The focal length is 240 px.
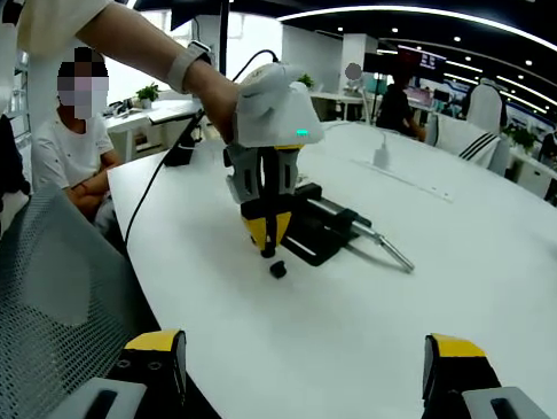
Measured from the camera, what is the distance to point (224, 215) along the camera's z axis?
38.0 centimetres

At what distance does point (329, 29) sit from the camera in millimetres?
4715

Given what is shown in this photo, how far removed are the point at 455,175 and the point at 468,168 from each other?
209mm

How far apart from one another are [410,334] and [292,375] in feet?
0.407

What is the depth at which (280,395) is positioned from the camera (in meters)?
0.151

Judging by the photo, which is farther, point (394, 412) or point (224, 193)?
point (224, 193)

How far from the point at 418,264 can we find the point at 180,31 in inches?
189.42

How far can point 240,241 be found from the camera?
0.323 metres

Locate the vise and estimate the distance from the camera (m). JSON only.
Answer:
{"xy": [322, 230], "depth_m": 0.308}

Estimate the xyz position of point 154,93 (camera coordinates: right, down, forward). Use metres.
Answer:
(-1.688, -1.552, 2.687)

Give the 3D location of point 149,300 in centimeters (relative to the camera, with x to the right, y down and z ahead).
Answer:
(-14.4, 9.7, 22.8)

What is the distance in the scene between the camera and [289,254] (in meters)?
0.303

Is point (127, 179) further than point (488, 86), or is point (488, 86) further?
point (488, 86)

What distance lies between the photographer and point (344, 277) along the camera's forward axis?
26.8 centimetres

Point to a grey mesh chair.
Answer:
[37, 274]

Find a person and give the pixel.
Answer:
(76, 148)

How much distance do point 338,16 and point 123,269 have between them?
19.410ft

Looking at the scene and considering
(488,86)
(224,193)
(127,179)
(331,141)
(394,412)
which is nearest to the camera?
(394,412)

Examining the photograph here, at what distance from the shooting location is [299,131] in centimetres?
19.2

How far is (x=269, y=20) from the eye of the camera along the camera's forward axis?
4.098 metres
